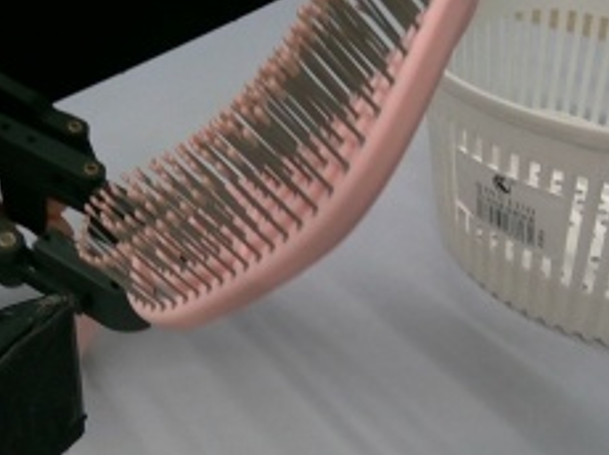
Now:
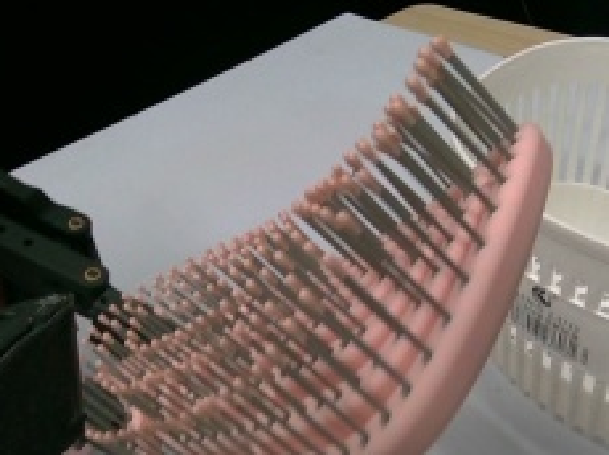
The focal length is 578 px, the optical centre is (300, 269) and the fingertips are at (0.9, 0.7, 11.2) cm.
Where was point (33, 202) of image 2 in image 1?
[35, 105]
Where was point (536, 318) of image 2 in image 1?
[497, 209]
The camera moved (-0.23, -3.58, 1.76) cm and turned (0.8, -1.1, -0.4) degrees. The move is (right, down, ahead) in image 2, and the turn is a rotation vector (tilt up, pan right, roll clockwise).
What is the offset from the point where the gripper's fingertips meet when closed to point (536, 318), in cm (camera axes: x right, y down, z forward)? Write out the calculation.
In image 1: (497, 209)
Lens distortion: small
Without the rotation = (497, 209) rotated by (-0.8, 1.1, 0.4) degrees = (510, 218)
Shift in y = 218 - 318 = -100 px
Pixels from centre = 218 - 269 = -51 px
Depth = (focal length * move down - pixels from centre * move ahead) / shift = (578 * (-3.58) - (-51) * 1.76) / (-100) = (-2069.24 - (-89.76)) / (-100) = -1979.48 / (-100) = 19.8 cm
Right of the camera = (x - centre x) * depth / focal length = (536 - 300) * 19.8 / 578 = 8.1 cm
Down from the camera = (y - centre y) * depth / focal length = (318 - 269) * 19.8 / 578 = 1.7 cm
Offset = (right, down, depth) - fingertips = (8.1, 1.7, 19.8) - (0.9, 0.7, 11.2) = (7.2, 1.0, 8.6) cm
Would the fingertips close on that exact spot? no
